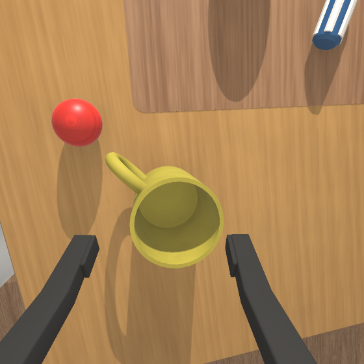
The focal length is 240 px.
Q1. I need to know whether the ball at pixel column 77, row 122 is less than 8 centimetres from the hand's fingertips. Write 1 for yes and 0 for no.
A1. 0

